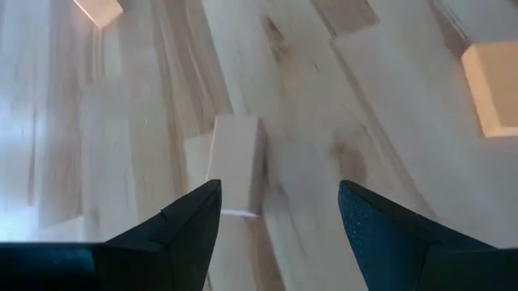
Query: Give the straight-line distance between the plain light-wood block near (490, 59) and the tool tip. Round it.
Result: Around 17 centimeters to the plain light-wood block near (490, 59).
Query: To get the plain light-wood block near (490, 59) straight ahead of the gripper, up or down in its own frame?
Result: In the gripper frame, the vertical direction toward the plain light-wood block near (490, 59) is up.
